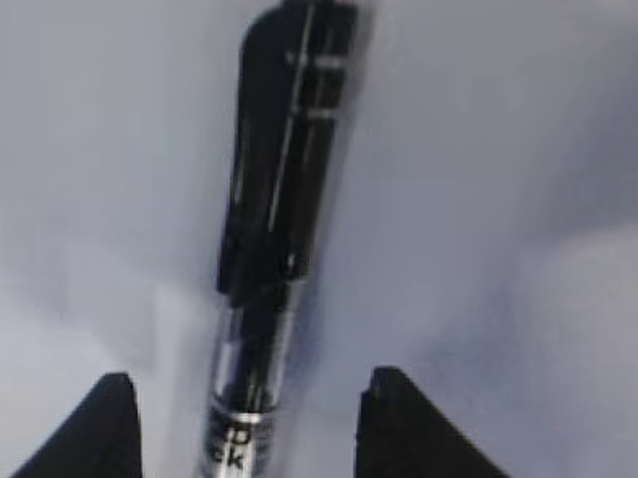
Compute the lateral displacement of the black pen at x=274, y=289 from the center of the fingertips. Use a full sentence.
Lining my fingers up with the black pen at x=274, y=289 takes a sideways move of 0.5cm to the right.

From the tips of the fingers, how far forward along the approach axis is the black pen at x=274, y=289? Use a full sentence.
Counting only the direction the gripper points, the black pen at x=274, y=289 is ahead of the jaw tips by 0.8cm.

In the wrist cam, what up/down offset separates the end effector's pointing axis from the black pen at x=274, y=289? Use a full sentence.
In the end effector frame, the vertical misalignment between the approach axis and the black pen at x=274, y=289 is 1.4cm up.

